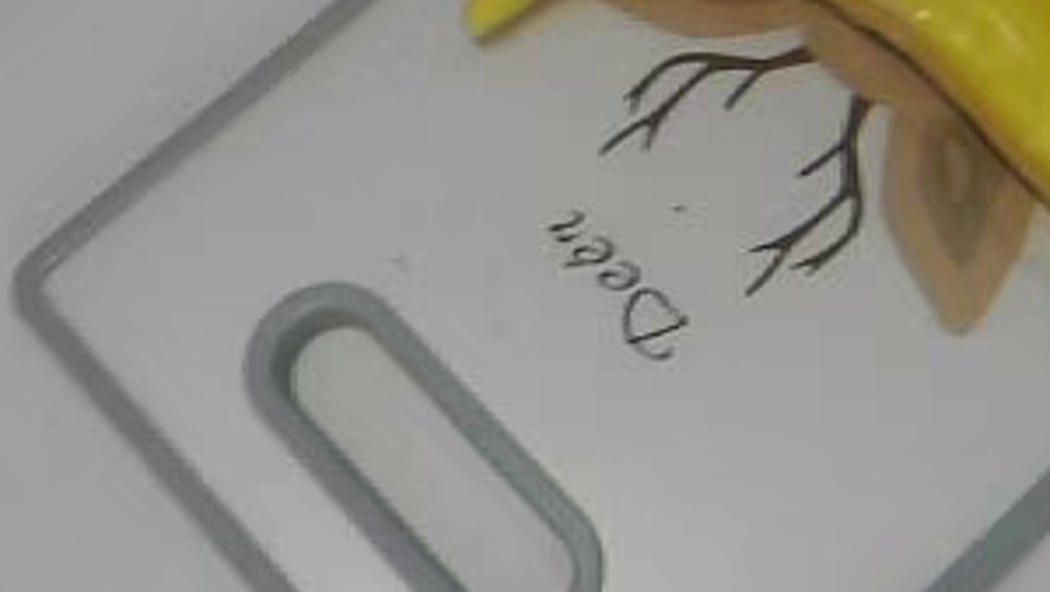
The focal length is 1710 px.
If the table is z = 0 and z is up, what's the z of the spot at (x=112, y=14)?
0.000 meters
